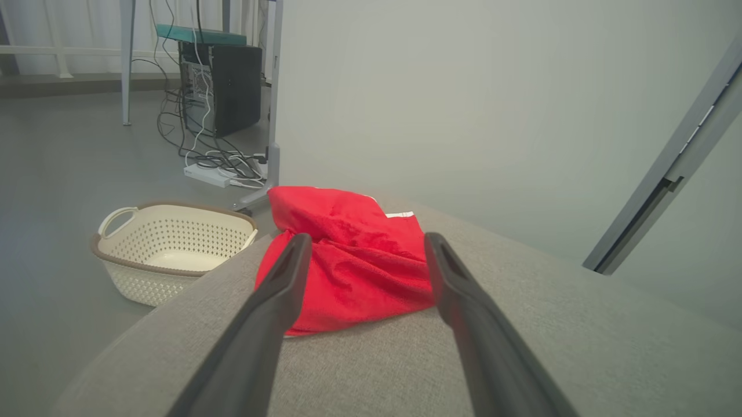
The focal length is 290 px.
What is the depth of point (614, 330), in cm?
29.9
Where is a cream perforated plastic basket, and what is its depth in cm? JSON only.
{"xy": [178, 238], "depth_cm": 72.9}
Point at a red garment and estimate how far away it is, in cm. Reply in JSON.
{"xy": [367, 280], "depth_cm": 25.8}
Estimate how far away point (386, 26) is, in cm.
62.3
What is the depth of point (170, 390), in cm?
18.5
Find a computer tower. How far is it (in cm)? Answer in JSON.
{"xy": [225, 73], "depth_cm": 122.2}
